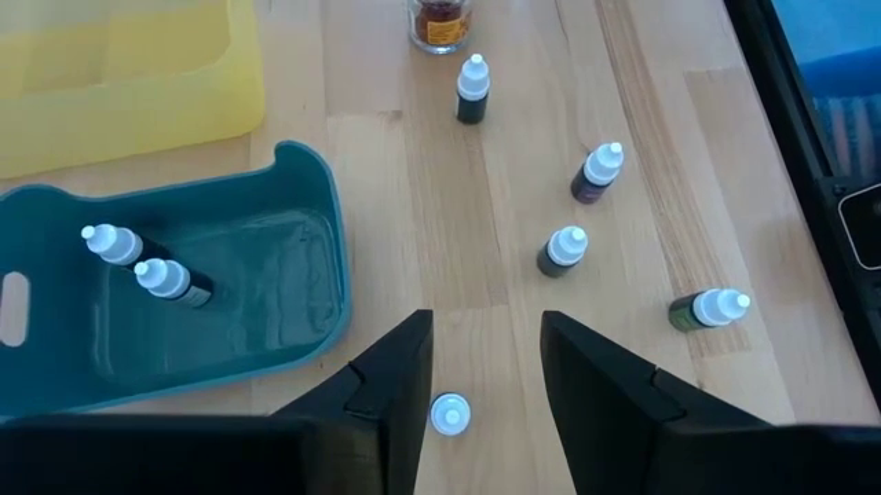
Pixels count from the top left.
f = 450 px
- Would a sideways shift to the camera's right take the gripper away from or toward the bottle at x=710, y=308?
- Toward
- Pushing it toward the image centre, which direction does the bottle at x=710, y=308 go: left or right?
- Left
